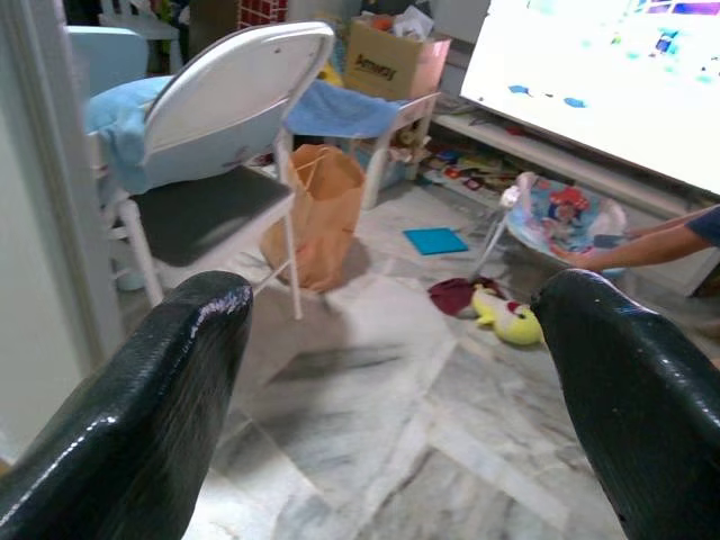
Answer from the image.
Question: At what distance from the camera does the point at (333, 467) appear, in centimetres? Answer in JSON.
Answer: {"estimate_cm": 90.1}

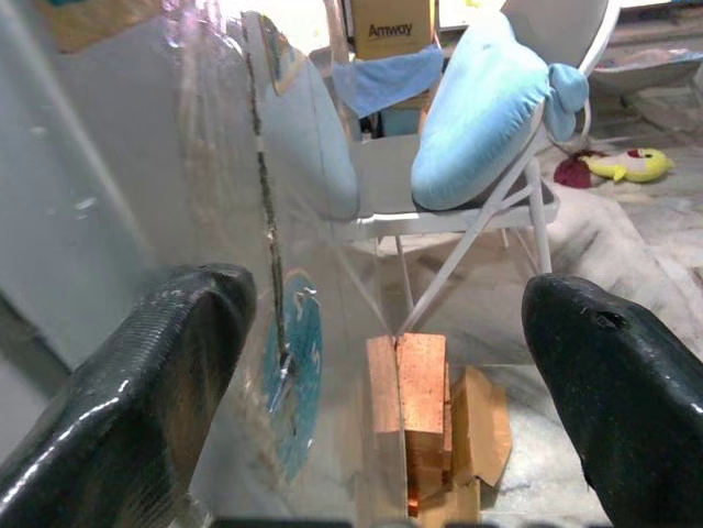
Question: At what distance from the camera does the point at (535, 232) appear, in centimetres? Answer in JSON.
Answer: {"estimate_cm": 79.8}

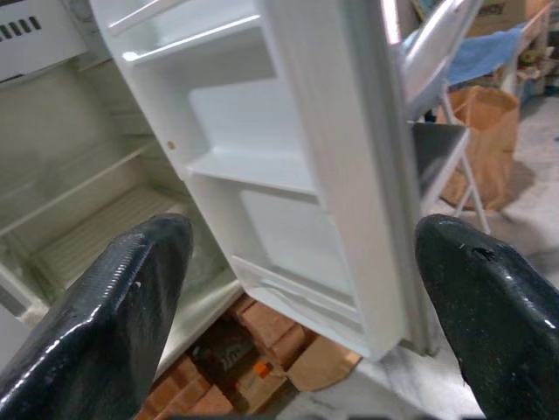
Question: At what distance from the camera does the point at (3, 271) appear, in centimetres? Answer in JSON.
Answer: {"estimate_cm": 51.7}

